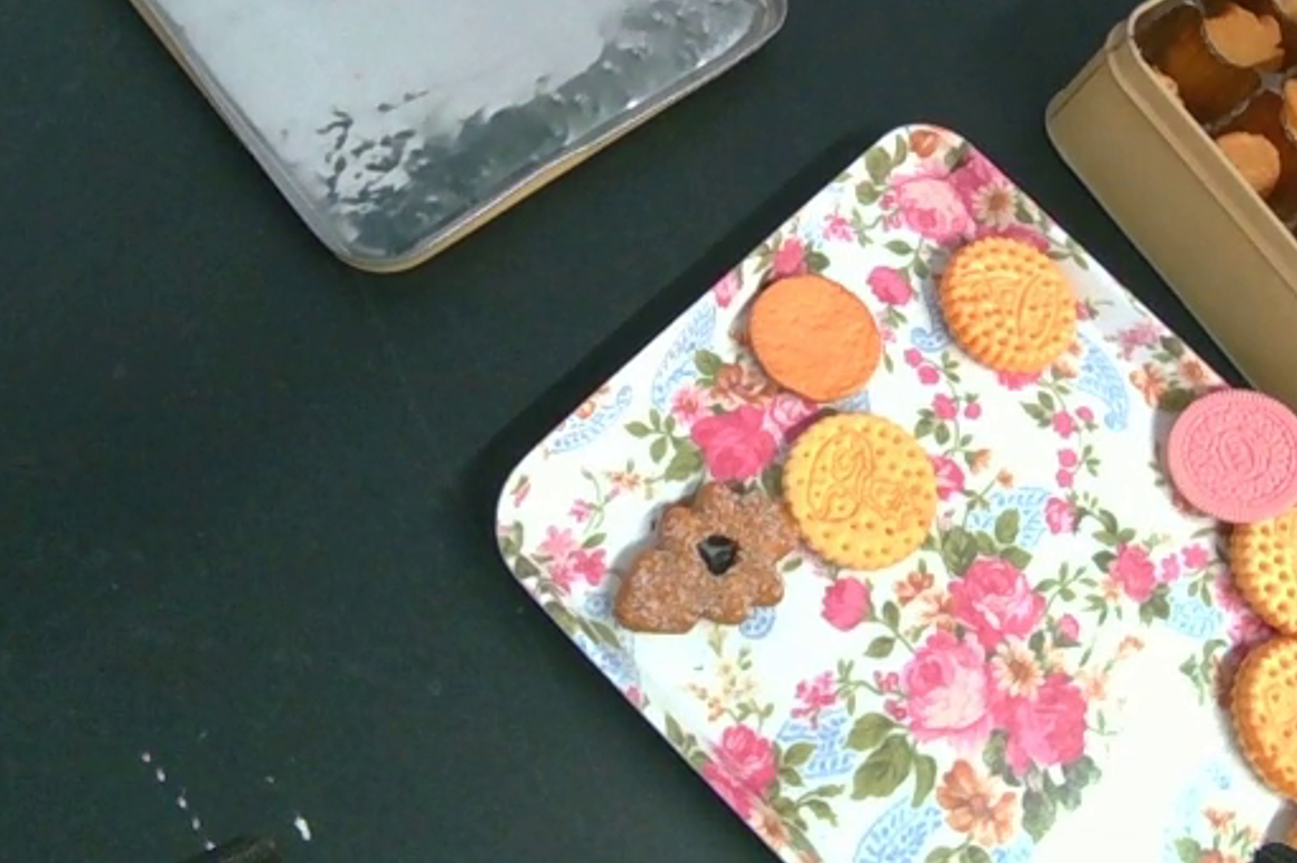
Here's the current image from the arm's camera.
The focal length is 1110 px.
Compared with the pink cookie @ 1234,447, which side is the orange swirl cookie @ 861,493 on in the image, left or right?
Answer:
left
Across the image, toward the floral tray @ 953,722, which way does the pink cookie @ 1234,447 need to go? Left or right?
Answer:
left
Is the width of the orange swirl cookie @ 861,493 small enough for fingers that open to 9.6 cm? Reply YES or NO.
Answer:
YES
